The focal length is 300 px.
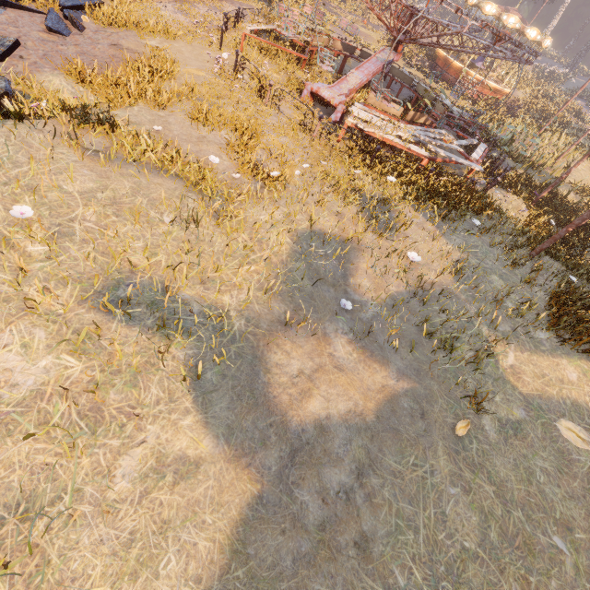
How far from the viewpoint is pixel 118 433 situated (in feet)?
9.55

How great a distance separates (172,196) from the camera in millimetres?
5223

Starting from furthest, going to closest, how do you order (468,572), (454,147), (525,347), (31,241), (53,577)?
1. (454,147)
2. (525,347)
3. (31,241)
4. (468,572)
5. (53,577)

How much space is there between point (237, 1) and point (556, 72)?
58.4 metres

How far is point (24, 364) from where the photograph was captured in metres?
2.93

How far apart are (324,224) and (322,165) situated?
2.92m

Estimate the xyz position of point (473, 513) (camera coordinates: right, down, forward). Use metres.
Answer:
(2.22, 2.73, 3.68)

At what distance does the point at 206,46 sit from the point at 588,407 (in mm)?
15192

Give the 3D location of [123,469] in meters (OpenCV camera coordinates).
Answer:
(-1.61, 1.63, 2.75)

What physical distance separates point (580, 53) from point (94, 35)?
7437 cm

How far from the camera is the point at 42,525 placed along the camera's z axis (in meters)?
2.35

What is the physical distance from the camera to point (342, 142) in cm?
1025

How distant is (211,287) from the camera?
4.55 metres

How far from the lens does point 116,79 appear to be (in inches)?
296

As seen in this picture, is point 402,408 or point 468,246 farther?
point 468,246

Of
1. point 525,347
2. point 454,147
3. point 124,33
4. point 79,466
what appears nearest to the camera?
point 79,466

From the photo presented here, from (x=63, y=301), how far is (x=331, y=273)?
4.05m

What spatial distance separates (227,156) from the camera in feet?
23.8

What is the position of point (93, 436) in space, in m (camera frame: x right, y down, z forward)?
(-1.92, 1.35, 2.82)

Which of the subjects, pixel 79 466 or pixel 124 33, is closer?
pixel 79 466

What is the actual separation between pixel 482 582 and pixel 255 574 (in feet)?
8.31

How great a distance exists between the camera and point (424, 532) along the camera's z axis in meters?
3.36

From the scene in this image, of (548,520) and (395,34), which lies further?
(395,34)
